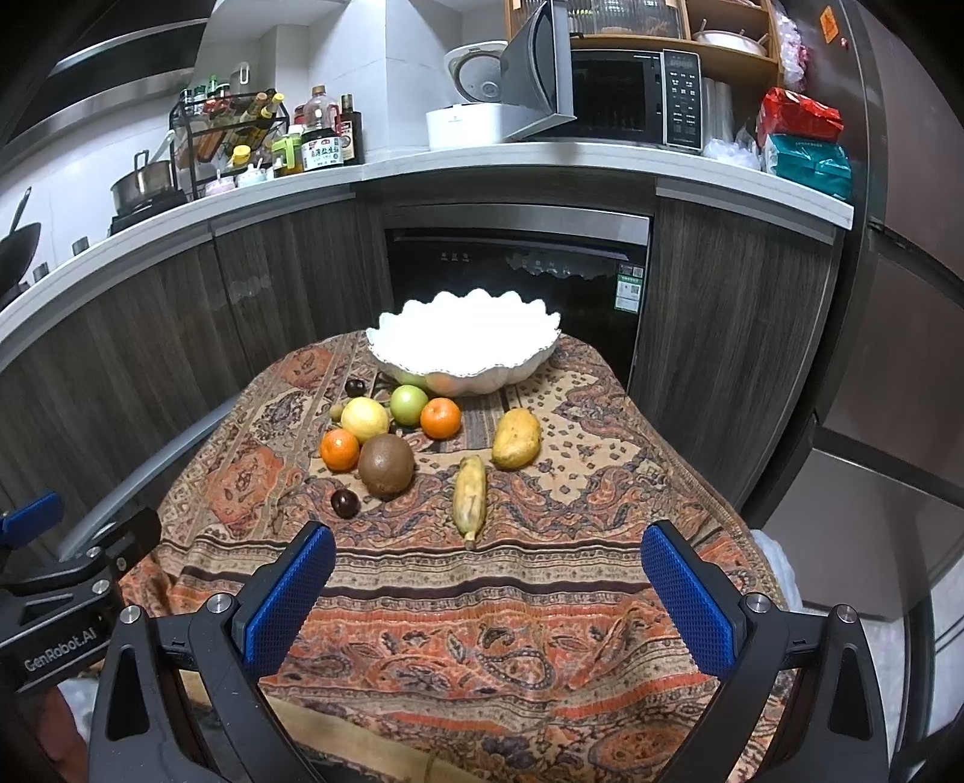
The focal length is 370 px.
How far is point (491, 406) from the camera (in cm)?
48.1
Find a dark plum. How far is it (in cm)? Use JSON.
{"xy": [345, 503], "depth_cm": 33.1}
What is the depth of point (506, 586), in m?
0.258
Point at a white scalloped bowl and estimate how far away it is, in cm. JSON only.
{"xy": [464, 344], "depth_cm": 60.2}
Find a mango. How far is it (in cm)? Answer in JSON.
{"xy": [517, 438], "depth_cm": 37.9}
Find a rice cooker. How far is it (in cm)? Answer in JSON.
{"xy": [470, 121], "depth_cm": 74.2}
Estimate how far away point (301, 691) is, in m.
0.196
